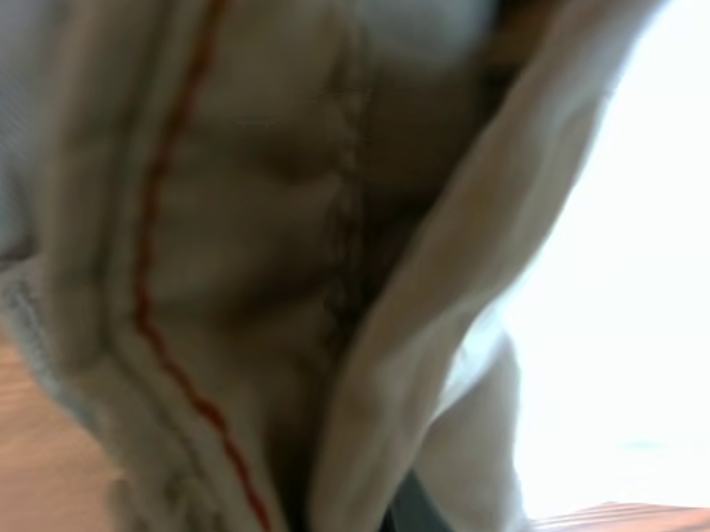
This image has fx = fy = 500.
(1) Any idea how far the point at (310, 48) is from the point at (28, 86) in m? Answer in a sentence.
Solution: The Euclidean distance from the point at (310, 48) to the point at (28, 86) measures 0.104 metres.
(2) Is the point at (598, 109) less than 0.09 metres out from the lens? Answer yes or no.
Solution: No.
(3) Estimate the camera's range to the point at (488, 174). Use m. Answer in a sentence.
Solution: The z-distance from the camera to the point at (488, 174) is 0.186 metres.
(4) The point at (28, 86) and the point at (709, 284): which one is nearer to the camera? Answer in a sentence.
Solution: Of the point at (28, 86) and the point at (709, 284), the camera is closer to the point at (28, 86).
